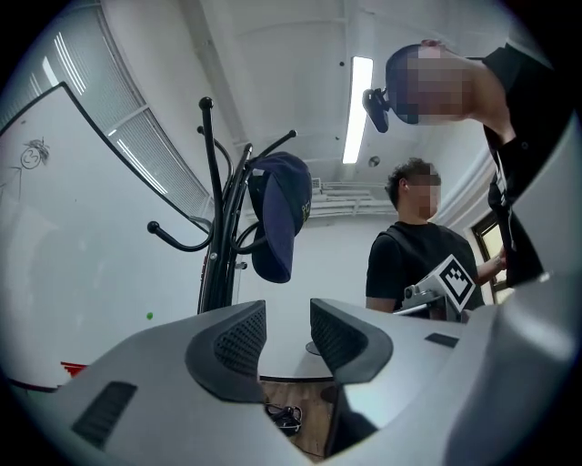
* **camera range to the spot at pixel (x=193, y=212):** 1217 millimeters.
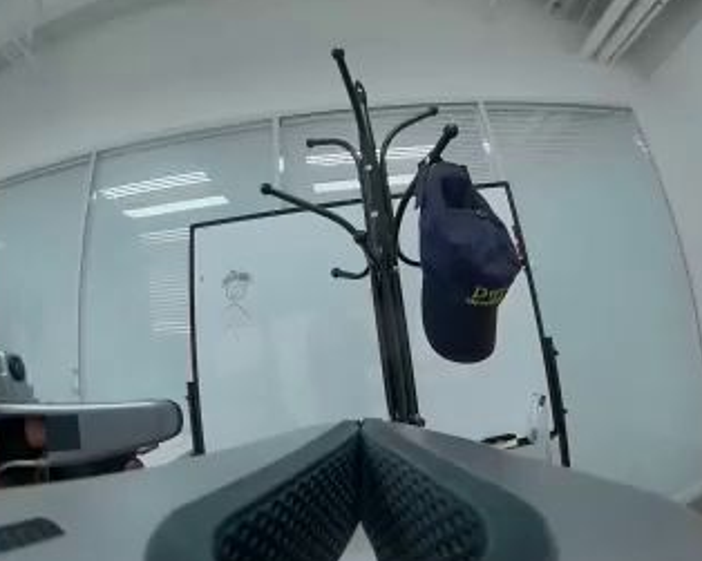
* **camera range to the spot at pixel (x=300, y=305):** 1131 millimeters.
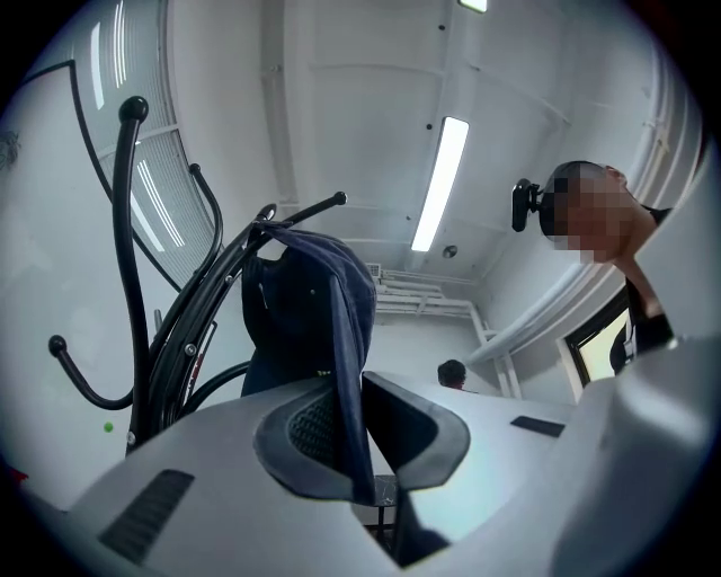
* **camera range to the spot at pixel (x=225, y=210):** 1106 millimeters.
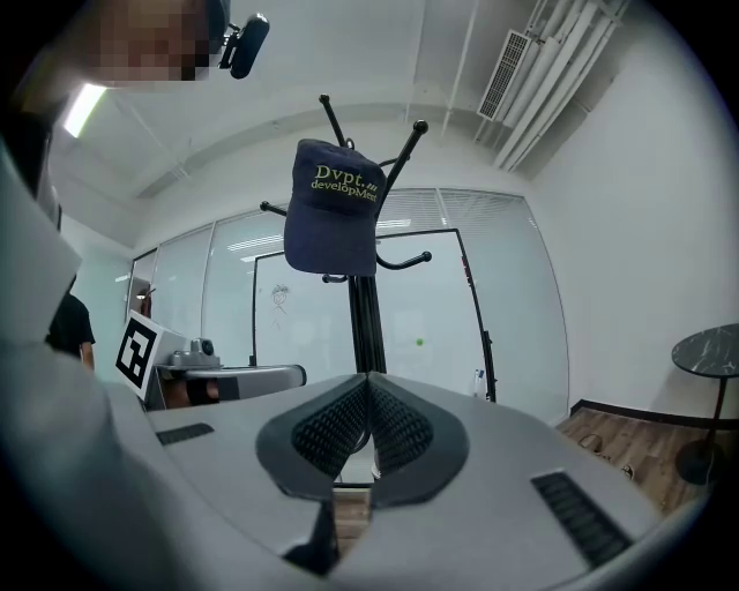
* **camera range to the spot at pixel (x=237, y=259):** 1288 millimeters.
